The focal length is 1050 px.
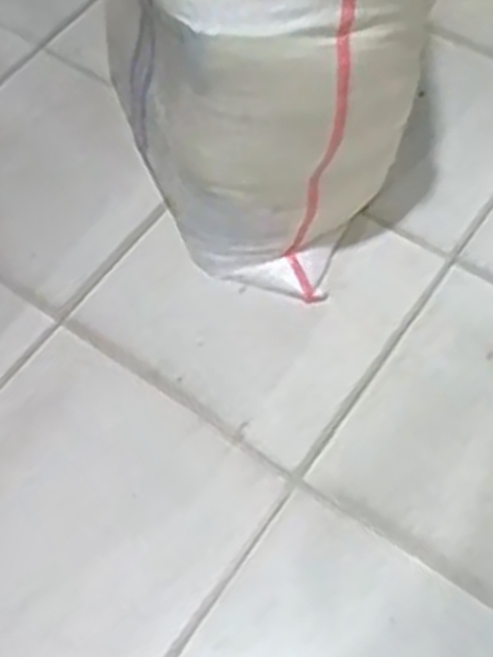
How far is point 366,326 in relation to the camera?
1488 mm

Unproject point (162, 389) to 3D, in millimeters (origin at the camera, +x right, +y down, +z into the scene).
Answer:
(-115, 82, 1453)

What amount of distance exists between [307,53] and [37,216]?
59.5 cm

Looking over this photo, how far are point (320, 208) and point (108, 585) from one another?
22.14 inches

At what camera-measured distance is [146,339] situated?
1.485 meters

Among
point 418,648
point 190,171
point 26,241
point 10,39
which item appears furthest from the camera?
point 10,39

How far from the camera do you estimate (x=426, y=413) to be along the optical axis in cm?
141.7

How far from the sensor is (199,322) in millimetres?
1489

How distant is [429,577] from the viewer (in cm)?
129.5

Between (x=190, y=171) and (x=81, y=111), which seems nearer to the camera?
(x=190, y=171)

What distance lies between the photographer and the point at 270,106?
123.4 centimetres

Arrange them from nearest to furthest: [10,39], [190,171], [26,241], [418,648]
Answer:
[418,648], [190,171], [26,241], [10,39]

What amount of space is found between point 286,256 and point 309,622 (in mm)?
500

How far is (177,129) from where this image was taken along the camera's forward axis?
1.375 m

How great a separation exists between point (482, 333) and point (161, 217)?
1.626 ft

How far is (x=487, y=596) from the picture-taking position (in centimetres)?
129.0

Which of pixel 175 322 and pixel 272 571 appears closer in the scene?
pixel 272 571

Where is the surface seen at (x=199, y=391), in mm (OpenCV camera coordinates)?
(-64, 83, 1449)

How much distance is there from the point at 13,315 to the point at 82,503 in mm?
311

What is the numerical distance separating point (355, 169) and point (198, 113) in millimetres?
238

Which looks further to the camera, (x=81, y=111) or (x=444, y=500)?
(x=81, y=111)

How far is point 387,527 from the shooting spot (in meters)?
1.334

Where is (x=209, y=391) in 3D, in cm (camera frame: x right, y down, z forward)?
(-5.1, 8.3, 144.3)
